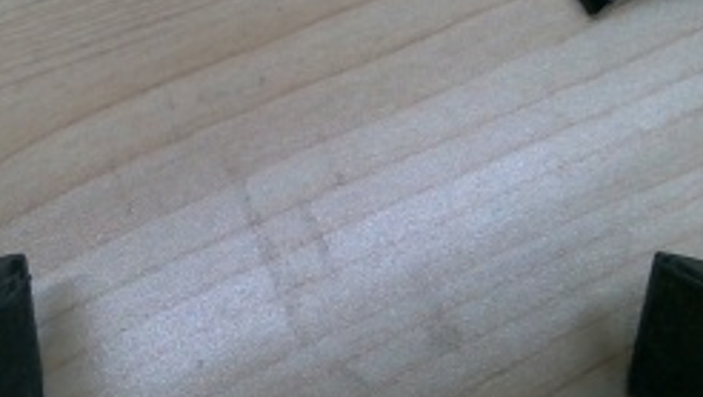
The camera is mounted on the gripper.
Query: Report the depth value at the point at (4,144).
1: 4.9 centimetres 2: 10.6 centimetres
Result: 2
Query: Compute the depth of the point at (547,69) in camera coordinates.
1: 12.1 centimetres 2: 7.8 centimetres 3: 3.2 centimetres 4: 5.0 centimetres
Result: 1
Query: distance camera the point at (112,61)
1: 6.1 centimetres 2: 11.3 centimetres
Result: 2
Query: Distance of the point at (592,352) from the lens?
1: 10.5 centimetres 2: 6.1 centimetres 3: 3.6 centimetres 4: 18.0 centimetres
Result: 1
Query: What's the as-the-crow-flies distance from the point at (4,144) to the point at (112,61)?
1: 2.5 centimetres 2: 1.5 centimetres
Result: 1
Query: What's the z-distance of the point at (332,375) from the camera?
1: 9.9 centimetres 2: 5.5 centimetres
Result: 1
Query: Compute the depth of the point at (98,135) in camera coordinates.
1: 10.8 centimetres 2: 16.9 centimetres
Result: 1
